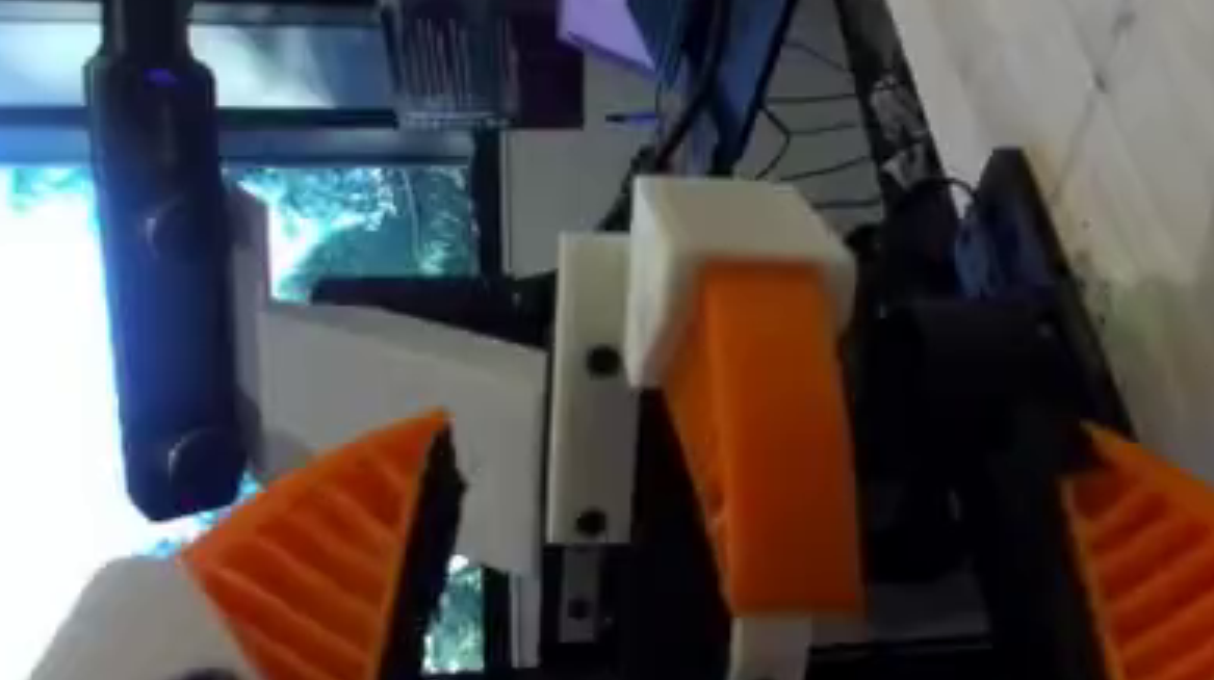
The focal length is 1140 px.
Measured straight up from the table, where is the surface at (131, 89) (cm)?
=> Its height is 30.7 centimetres.
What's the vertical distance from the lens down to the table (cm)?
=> The camera is at 21.6 centimetres.
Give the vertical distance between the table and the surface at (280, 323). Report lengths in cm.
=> It's 27.6 centimetres up.
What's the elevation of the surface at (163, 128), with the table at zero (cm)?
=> Its height is 30.1 centimetres.
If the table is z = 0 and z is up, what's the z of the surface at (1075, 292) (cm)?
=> Its height is 0.0 centimetres.
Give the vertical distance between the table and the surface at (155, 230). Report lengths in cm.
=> It's 30.5 centimetres up.
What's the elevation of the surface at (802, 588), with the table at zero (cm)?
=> Its height is 18.0 centimetres.
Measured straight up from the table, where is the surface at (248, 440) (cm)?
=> It's 28.8 centimetres up.
